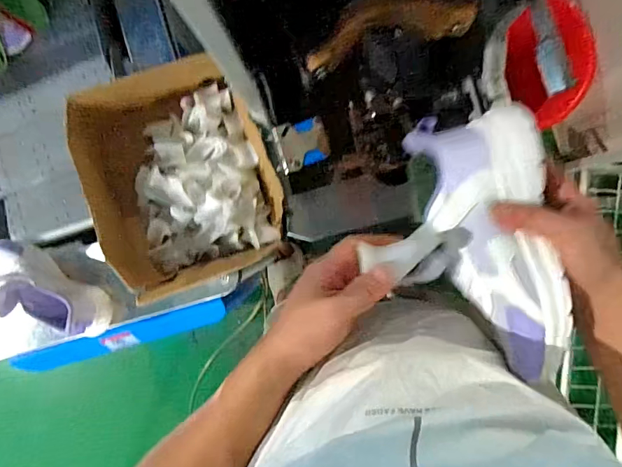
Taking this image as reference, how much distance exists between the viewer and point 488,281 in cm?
40.8

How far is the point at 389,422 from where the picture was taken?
0.316m

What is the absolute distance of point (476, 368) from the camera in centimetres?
35.2

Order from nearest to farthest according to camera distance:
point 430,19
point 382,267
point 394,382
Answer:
point 394,382 → point 382,267 → point 430,19

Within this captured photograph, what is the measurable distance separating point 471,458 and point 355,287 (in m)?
0.154

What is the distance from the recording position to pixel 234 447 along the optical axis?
0.374 metres

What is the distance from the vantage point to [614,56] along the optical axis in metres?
1.061

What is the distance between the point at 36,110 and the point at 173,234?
418 mm

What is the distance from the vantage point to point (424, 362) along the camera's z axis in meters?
0.365

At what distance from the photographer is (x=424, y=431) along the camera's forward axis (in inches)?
11.91

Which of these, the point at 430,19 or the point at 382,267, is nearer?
the point at 382,267

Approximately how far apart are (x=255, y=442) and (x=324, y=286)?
0.159 m

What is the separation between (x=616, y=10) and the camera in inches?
39.85

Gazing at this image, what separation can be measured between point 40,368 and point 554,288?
95.1 cm

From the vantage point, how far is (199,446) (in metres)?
0.369

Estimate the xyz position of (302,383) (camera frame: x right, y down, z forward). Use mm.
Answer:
(-9, 143, 401)

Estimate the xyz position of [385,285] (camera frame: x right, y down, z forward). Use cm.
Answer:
(6.4, 4.6, 38.2)

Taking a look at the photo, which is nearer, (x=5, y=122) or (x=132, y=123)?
(x=132, y=123)

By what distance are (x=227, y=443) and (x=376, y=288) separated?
19.4 centimetres

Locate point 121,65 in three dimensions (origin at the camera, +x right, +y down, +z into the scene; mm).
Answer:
(-347, -306, 744)

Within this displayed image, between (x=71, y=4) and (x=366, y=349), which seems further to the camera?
(x=71, y=4)

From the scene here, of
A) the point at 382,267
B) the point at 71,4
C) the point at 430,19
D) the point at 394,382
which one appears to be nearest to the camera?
the point at 394,382

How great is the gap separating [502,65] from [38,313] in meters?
0.855
